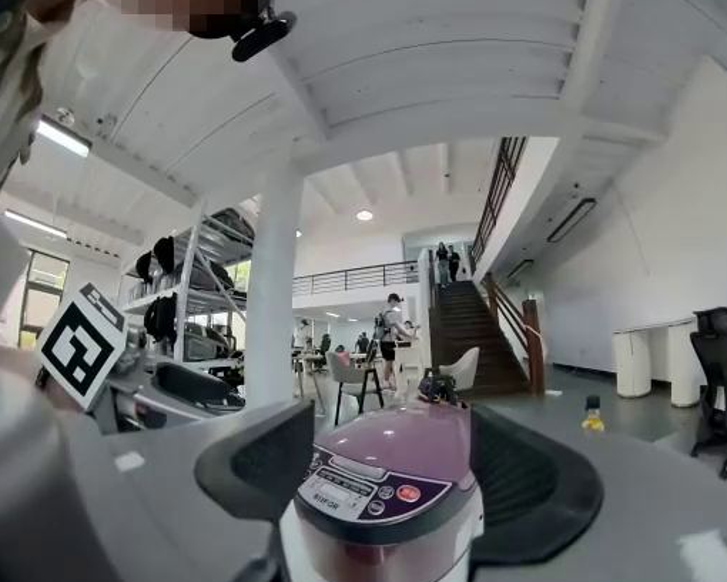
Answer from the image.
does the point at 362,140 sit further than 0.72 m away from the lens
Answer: yep
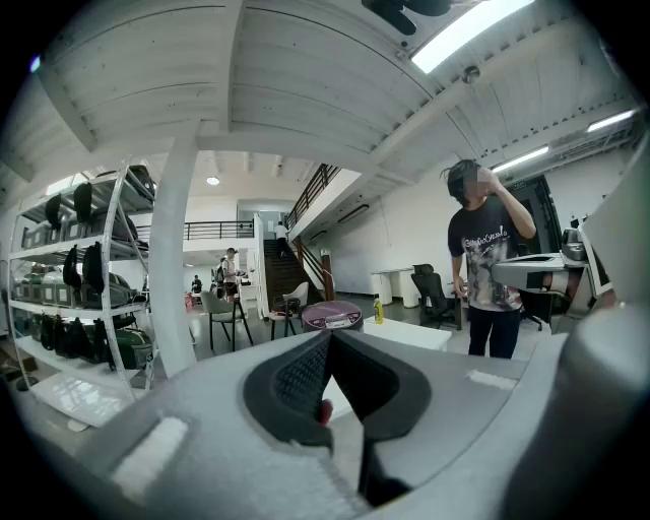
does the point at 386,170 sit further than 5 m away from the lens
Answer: nope
